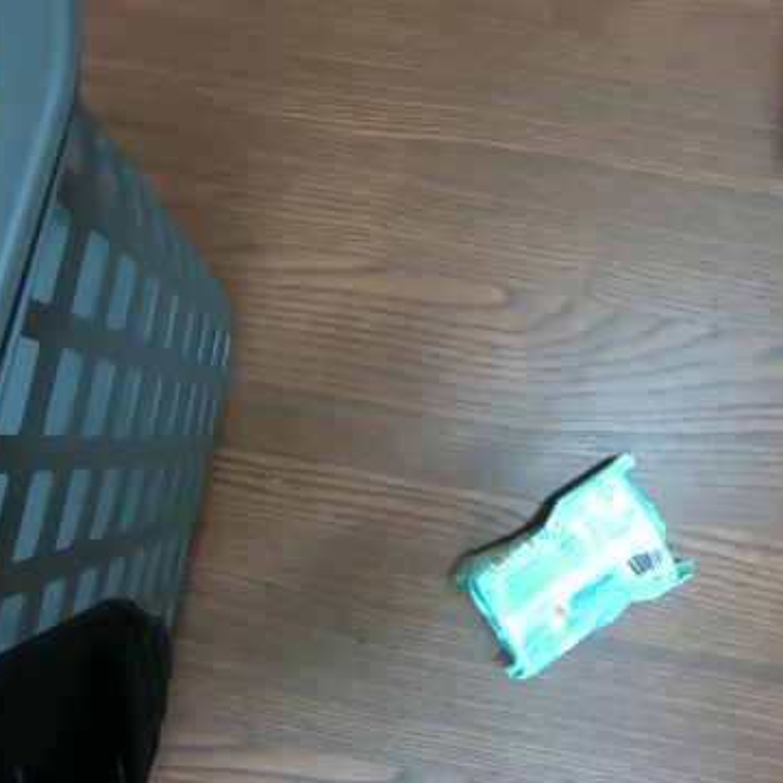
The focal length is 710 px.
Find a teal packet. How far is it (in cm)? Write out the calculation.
Location: (551, 583)
Edge pixels: (490, 620), (657, 515)
Size in pixels = √((657 − 490)² + (620 − 515)²) = 197 px
Real size ≈ 10.9 cm
Depth = focal length × real size / size in pixels = 710 × 10.9 / 197 = 39.3 cm
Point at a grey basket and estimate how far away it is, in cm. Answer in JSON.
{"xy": [1, 438], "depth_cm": 17.5}
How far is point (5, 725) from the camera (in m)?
0.07
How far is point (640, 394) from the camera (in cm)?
42.5
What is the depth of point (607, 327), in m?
0.43
